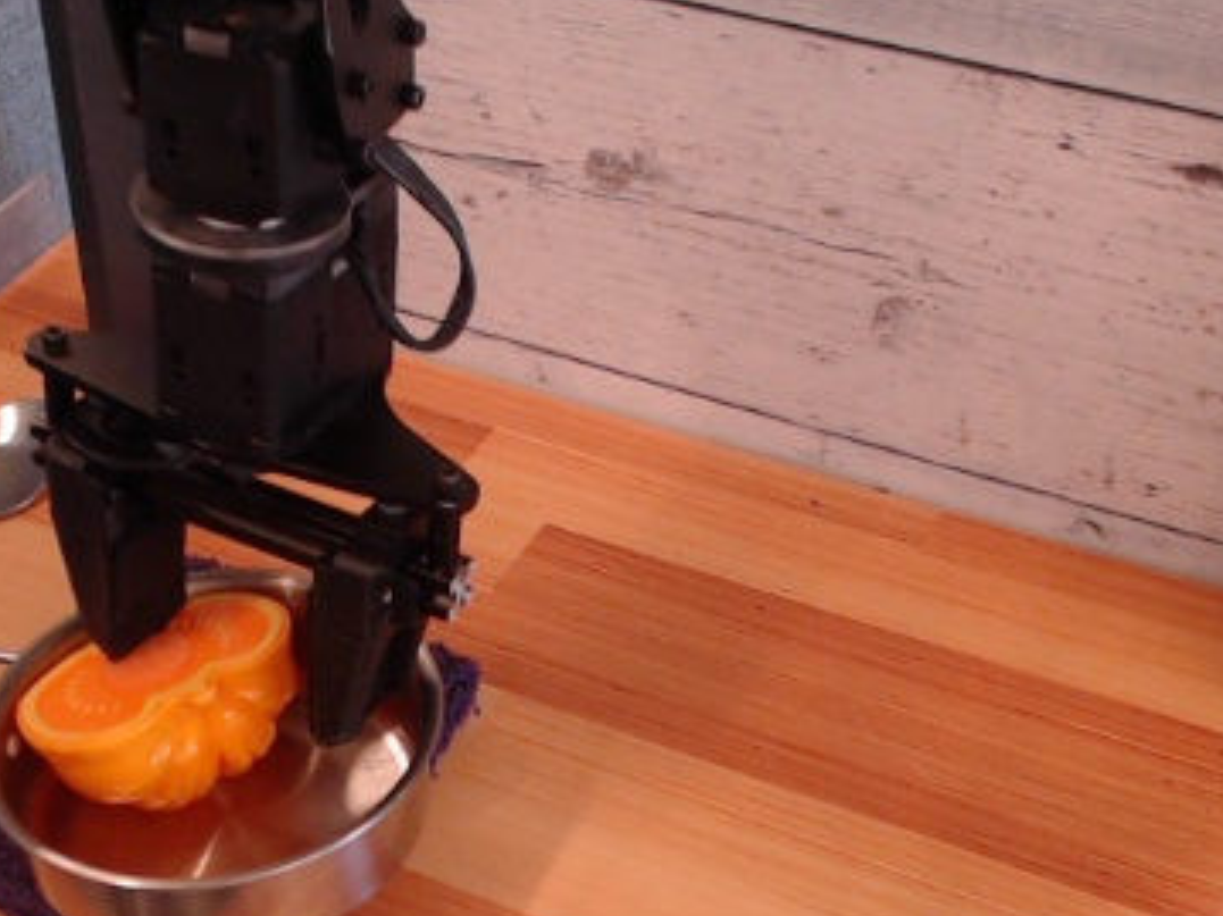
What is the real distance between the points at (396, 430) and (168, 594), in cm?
8.1
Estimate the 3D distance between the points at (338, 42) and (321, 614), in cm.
11.0
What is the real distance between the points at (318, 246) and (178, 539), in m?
0.102
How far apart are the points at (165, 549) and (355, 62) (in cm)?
13.0
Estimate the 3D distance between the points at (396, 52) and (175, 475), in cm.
9.7
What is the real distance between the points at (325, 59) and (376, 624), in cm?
10.7
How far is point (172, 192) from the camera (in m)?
0.372
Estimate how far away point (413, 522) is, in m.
0.402
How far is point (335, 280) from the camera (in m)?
0.395
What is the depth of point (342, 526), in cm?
41.2
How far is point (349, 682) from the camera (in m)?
0.416
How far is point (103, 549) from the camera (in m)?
0.431
